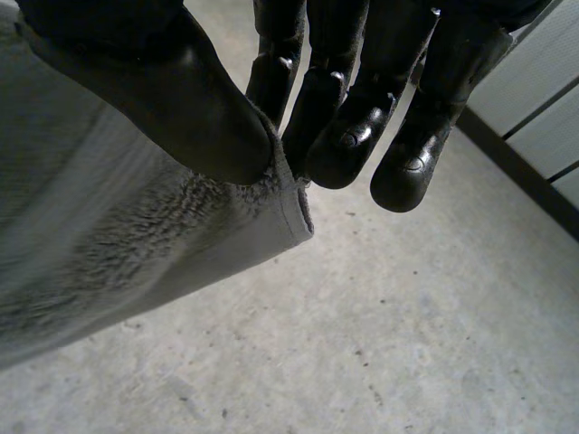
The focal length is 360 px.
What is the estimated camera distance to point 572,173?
48.72 inches

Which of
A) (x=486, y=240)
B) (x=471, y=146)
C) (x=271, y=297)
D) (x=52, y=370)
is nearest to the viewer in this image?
(x=52, y=370)

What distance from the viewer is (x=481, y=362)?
2.439 ft

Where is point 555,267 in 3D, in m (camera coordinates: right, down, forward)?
(0.805, 0.159, 1.053)

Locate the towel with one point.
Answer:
[137, 245]

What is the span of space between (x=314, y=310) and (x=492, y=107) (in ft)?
3.658

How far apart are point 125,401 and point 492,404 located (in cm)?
67.3

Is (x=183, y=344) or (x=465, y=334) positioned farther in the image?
(x=465, y=334)

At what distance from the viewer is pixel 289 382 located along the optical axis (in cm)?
56.9

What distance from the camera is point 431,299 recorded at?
78.0 cm

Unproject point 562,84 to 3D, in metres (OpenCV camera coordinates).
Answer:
(0.906, -0.425, 1.159)

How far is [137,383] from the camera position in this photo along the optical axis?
0.495 m

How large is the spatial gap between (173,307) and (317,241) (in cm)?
31.7

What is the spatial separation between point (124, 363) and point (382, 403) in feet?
1.387

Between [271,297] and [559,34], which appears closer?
[271,297]

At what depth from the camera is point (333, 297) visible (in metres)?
0.686

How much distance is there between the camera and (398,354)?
67.1 centimetres

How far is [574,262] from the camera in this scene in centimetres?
110.9
